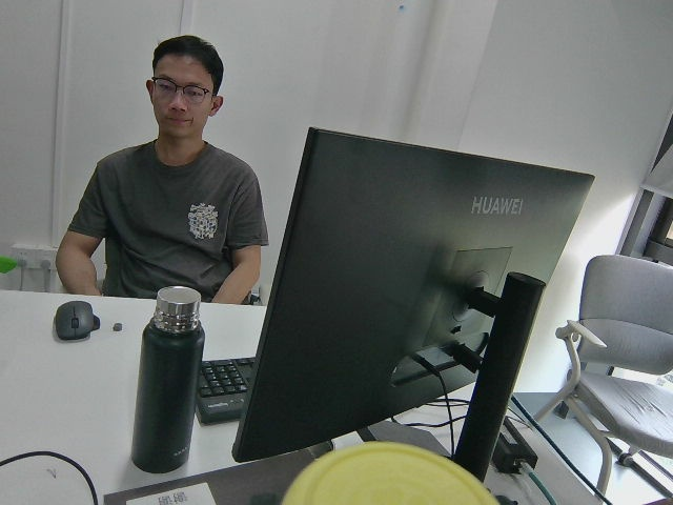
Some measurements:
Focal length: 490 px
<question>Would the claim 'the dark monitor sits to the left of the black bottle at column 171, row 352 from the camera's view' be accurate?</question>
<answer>no</answer>
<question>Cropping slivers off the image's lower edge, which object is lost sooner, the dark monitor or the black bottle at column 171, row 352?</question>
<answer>the black bottle</answer>
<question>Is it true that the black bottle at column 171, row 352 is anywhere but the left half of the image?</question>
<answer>no</answer>
